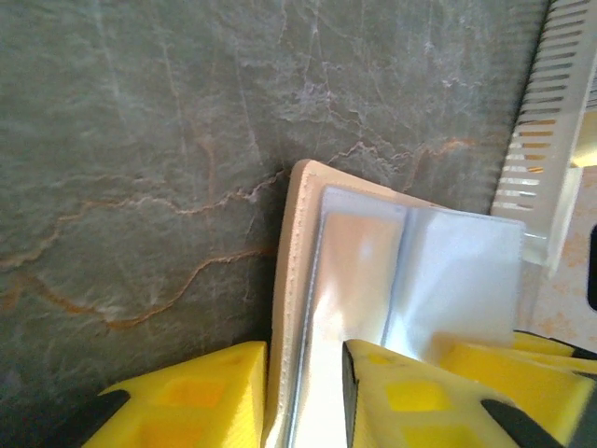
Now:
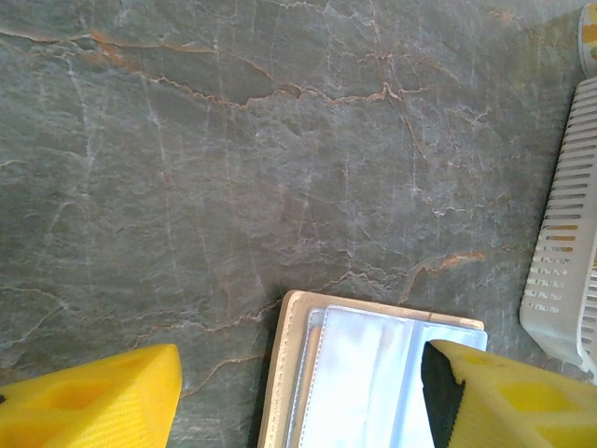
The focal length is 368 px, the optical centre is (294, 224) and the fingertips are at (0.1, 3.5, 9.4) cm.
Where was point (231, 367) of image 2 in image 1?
[218, 269]
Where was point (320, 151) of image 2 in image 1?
out of view
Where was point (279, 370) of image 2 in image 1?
[290, 274]
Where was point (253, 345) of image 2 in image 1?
[246, 237]
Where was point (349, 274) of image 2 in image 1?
[359, 146]
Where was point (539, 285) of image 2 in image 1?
[513, 183]
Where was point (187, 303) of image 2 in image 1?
[143, 165]
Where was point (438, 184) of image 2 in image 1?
[449, 44]
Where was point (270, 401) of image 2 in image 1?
[281, 317]
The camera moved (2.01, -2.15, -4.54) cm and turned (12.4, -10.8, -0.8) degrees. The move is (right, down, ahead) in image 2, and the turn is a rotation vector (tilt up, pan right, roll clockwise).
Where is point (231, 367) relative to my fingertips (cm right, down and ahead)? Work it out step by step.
In image 1: (218, 269)
Lens distortion: small
With the camera's turn undone = (218, 269) rotated by (-12.4, 10.8, 0.8) degrees = (285, 351)
Parallax in x = 285 - 231 = 54 px
Pixels from centre = 285 - 294 = -9 px
Depth = (focal length * move right - pixels from centre * move ahead) / parallax = (368 * 2.01 - (-9) * (-4.54)) / 54 = (739.68 - 40.86) / 54 = 698.82 / 54 = 12.9 cm
Right of the camera = (x - centre x) * depth / focal length = (231 - 294) * 12.9 / 368 = -2.2 cm
Down from the camera = (y - centre y) * depth / focal length = (367 - 224) * 12.9 / 368 = 5.0 cm
Offset = (right, down, depth) - fingertips = (-2.2, 5.0, 12.9) - (0.1, 3.5, 9.4) = (-2.3, 1.5, 3.5) cm
Between the fingers? no
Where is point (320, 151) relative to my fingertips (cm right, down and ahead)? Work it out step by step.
In image 1: out of view, so can't triangulate
Depth ≈ 15.2 cm
Right of the camera = (x - centre x) * depth / focal length = (320 - 294) * 15.2 / 368 = 1.1 cm
Down from the camera = (y - centre y) * depth / focal length = (151 - 224) * 15.2 / 368 = -3.0 cm
Offset = (right, down, depth) - fingertips = (1.1, -3.0, 15.2) - (0.1, 3.5, 9.4) = (1.0, -6.5, 5.8) cm
Between the fingers? no
